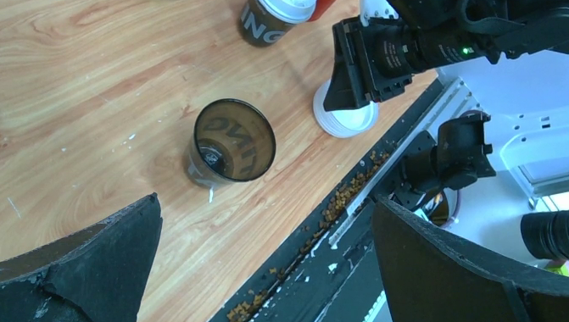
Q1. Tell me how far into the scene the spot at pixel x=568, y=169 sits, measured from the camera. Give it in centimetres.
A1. 76 centimetres

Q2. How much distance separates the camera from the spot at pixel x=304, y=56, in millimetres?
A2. 583 millimetres

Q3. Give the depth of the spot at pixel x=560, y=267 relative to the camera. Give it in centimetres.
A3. 72 centimetres

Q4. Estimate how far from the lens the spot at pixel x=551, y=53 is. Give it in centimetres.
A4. 68 centimetres

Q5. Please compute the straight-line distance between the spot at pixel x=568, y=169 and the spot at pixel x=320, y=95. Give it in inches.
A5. 23 inches

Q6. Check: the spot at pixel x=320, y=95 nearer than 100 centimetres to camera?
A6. Yes

